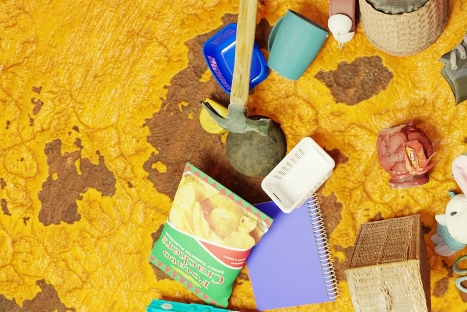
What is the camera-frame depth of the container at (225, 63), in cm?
86.0
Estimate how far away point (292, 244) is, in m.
0.882
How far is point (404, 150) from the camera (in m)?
0.737
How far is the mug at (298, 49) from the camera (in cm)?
83.0
